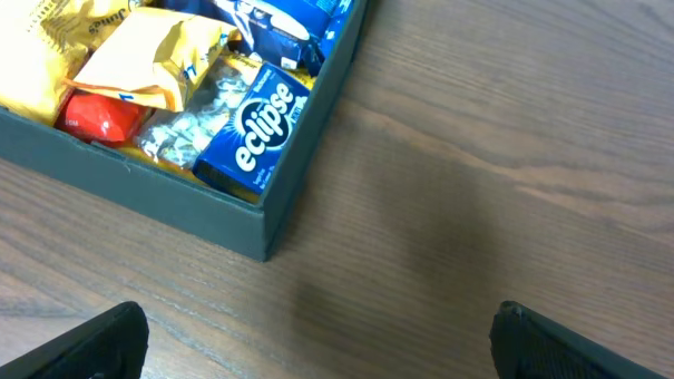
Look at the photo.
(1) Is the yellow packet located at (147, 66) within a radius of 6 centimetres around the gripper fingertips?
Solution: no
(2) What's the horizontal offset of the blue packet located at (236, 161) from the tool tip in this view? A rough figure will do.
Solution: left 4 centimetres
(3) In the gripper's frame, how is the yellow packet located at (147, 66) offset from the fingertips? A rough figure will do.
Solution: left 8 centimetres, up 6 centimetres, forward 11 centimetres
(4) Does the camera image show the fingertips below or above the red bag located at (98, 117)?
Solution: below
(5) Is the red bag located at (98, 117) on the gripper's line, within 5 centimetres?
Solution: no
